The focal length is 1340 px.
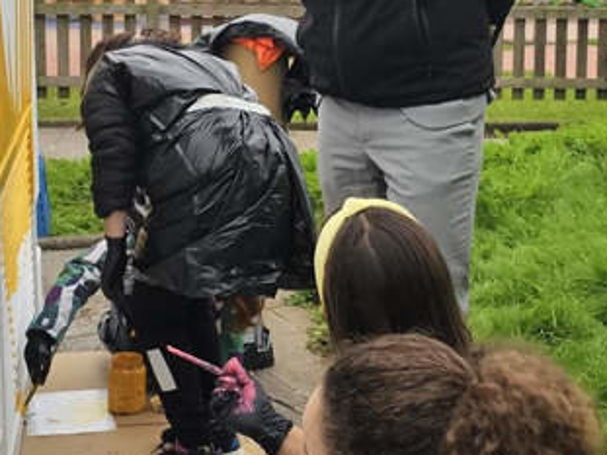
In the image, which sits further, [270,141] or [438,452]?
[270,141]

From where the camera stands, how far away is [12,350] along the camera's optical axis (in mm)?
3837

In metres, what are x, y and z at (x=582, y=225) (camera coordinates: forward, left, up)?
(5.50, -1.16, 0.01)

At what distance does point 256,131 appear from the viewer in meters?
3.47

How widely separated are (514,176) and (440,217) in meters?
3.49

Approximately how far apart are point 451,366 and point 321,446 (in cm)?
20

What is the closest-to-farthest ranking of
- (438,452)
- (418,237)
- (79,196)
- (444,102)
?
(438,452) < (418,237) < (444,102) < (79,196)

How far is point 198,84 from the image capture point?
3517 mm

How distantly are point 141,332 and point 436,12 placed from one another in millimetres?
1206

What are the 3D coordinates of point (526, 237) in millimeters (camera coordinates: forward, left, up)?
(5776, -966, -41)

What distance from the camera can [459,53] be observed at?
326cm

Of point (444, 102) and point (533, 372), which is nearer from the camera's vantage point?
point (533, 372)

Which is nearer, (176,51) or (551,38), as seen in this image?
(176,51)

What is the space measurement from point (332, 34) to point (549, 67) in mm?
11509

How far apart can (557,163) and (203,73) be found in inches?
150

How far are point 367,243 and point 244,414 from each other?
0.42m

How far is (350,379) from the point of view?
1.70m

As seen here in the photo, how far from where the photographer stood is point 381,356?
5.60 ft

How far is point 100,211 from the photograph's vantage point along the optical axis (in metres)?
3.48

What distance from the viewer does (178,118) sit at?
11.4 ft

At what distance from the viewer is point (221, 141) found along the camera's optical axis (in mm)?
3421

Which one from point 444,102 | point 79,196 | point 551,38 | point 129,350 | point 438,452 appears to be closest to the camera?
point 438,452

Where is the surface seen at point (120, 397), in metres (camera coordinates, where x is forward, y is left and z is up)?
(4.27, 0.57, -0.53)
